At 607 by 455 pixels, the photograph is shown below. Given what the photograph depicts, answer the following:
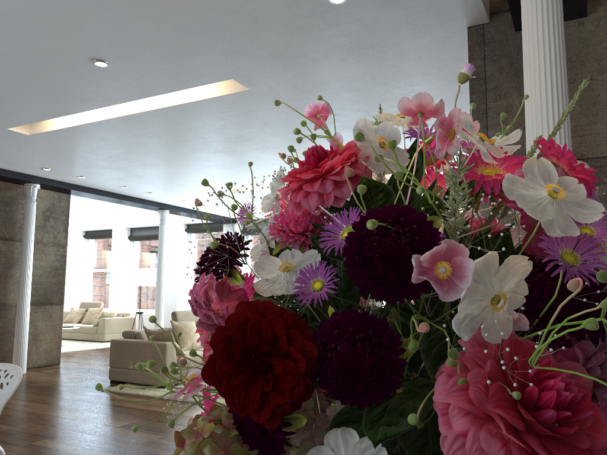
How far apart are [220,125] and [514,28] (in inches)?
125

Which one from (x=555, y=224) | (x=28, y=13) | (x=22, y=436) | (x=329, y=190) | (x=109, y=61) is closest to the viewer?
(x=555, y=224)

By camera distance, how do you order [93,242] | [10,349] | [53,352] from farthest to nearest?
[93,242] → [53,352] → [10,349]

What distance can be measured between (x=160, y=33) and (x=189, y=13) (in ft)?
1.21

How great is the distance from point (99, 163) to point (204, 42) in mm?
4205

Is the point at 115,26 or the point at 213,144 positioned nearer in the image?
the point at 115,26

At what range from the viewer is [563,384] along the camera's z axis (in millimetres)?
343

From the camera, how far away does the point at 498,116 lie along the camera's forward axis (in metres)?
3.31

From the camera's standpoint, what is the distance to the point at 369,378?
379 mm

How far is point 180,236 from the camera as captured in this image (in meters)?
13.6

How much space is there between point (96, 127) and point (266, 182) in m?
3.30

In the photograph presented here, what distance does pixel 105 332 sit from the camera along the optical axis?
12.5 metres

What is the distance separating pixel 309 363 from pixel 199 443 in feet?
0.57

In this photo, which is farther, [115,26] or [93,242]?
[93,242]

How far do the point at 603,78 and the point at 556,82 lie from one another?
133 centimetres

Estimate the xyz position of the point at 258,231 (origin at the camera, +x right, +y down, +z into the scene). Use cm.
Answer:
(-108, 11, 1270)

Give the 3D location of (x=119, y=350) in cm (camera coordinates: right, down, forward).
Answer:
(-248, 165, 707)

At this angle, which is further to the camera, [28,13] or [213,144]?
[213,144]

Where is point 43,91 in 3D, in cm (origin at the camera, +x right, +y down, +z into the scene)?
(-230, -120, 465)

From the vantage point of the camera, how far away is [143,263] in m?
14.6

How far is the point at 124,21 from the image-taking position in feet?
11.3

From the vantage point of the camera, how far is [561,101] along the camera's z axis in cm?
202

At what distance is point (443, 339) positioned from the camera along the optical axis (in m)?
0.44
